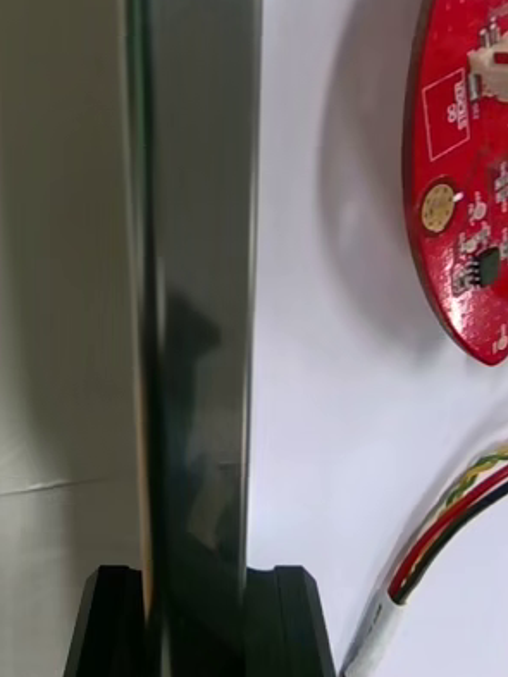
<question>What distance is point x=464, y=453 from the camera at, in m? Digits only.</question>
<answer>0.170</answer>
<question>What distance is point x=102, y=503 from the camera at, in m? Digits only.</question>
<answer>0.125</answer>
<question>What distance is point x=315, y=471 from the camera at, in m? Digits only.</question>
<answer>0.150</answer>
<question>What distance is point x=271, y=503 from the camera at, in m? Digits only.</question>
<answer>0.148</answer>
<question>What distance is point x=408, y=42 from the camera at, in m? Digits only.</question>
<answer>0.112</answer>
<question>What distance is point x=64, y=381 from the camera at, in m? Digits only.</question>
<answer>0.110</answer>
